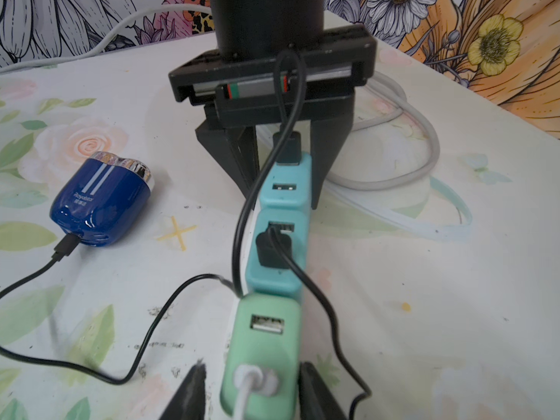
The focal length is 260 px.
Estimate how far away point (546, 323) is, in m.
0.179
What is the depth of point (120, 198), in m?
0.186
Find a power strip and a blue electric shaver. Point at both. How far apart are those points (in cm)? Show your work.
Power strip: pixel (275, 281), depth ≈ 10.5 cm
Blue electric shaver: pixel (102, 203), depth ≈ 17.9 cm
Difference across the image ≈ 12.0 cm
Depth difference = 17.9 - 10.5 = 7.4 cm
Total distance = sqrt(difference across the image^2 + depth difference^2) = sqrt(12.0^2 + 7.4^2) = 14.1 cm
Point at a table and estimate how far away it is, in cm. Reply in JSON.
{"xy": [467, 325], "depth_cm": 17.6}
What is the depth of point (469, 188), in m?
0.246
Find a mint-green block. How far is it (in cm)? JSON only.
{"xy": [265, 345], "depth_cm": 9.0}
